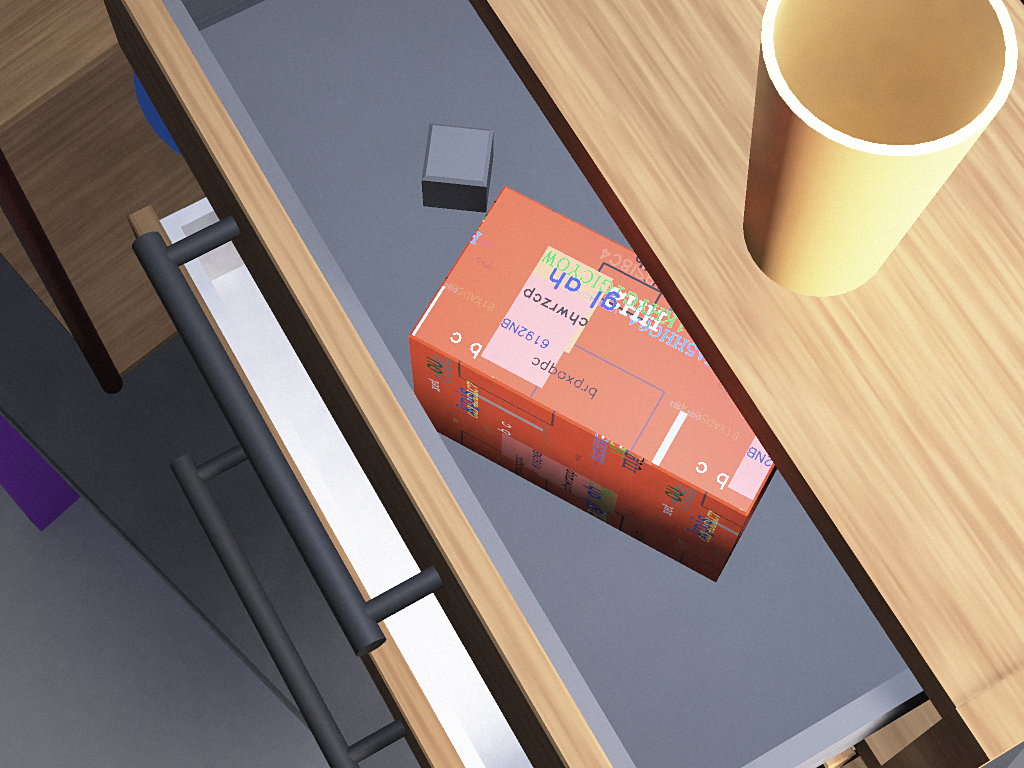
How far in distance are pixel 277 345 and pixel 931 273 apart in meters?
0.403

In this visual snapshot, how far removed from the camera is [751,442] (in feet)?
1.822

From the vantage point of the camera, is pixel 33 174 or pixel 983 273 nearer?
pixel 983 273

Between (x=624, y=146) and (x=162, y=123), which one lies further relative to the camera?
(x=162, y=123)

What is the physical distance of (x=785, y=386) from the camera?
541 millimetres

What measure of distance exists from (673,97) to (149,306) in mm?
613

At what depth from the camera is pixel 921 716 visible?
1.998ft

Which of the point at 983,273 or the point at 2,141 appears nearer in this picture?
the point at 983,273

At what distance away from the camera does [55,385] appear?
3.632 feet

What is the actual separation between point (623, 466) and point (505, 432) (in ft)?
0.167

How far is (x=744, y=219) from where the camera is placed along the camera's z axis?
552 millimetres

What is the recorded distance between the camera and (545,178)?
26.70 inches

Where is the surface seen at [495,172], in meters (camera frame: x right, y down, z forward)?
(-0.006, -0.081, 0.679)

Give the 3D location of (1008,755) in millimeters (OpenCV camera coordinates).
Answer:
(288, 215, 1032)

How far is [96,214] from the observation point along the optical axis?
1.143 m

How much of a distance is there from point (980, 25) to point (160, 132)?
76.0cm

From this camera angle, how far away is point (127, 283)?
1126mm
